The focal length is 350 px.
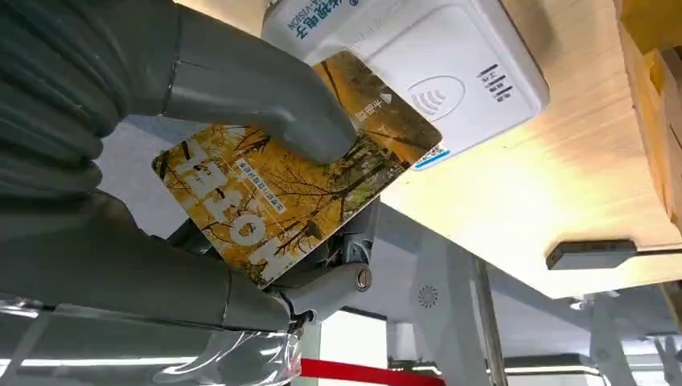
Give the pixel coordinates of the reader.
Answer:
(450, 72)

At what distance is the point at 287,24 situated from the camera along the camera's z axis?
135 millimetres

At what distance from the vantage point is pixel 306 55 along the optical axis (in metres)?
0.142

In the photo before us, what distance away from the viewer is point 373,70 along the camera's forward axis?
5.92 inches

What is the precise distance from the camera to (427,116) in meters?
0.172

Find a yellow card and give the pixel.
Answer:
[282, 197]

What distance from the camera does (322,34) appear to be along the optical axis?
0.445 feet
